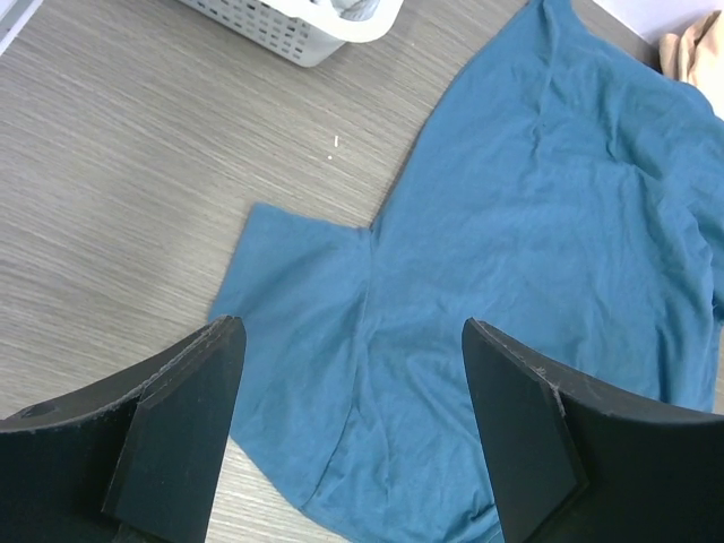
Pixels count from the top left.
distance the spot at pixel (345, 332) and the spot at pixel (697, 358)
Report lengths in centimeters. Answer in a sentence.
As the crow flies, the spot at pixel (345, 332) to the spot at pixel (697, 358) is 41.7 cm.
So how far is the spot at pixel (493, 155) from the spot at pixel (173, 137), in centimeters? Answer in a sentence.
The vector from the spot at pixel (493, 155) to the spot at pixel (173, 137) has a length of 30.5 cm.
Which is further off, the spot at pixel (164, 138) or the spot at pixel (493, 155)? Answer in a sentence.
Looking at the spot at pixel (164, 138) and the spot at pixel (493, 155), the one further back is the spot at pixel (493, 155).
